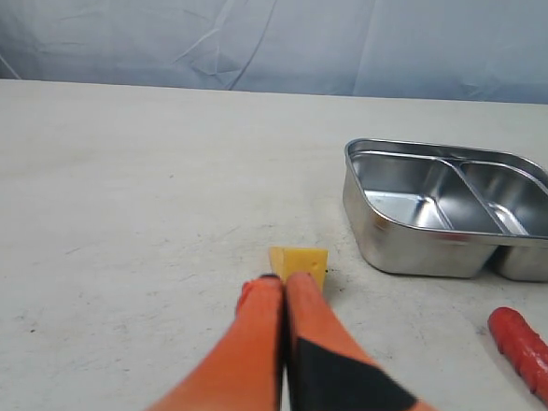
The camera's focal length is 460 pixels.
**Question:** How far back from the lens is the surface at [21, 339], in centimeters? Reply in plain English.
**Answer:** Somewhere near 30.5 centimeters.

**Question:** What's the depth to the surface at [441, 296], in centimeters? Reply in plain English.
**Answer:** 39.4 centimeters or so.

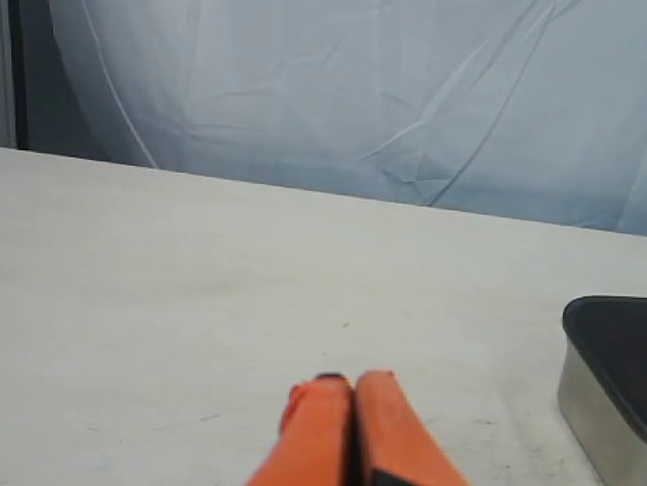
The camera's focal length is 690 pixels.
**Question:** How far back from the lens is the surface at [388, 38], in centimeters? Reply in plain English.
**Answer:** Somewhere near 67.9 centimeters.

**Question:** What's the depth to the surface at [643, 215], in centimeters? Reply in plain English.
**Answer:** 77.0 centimeters or so.

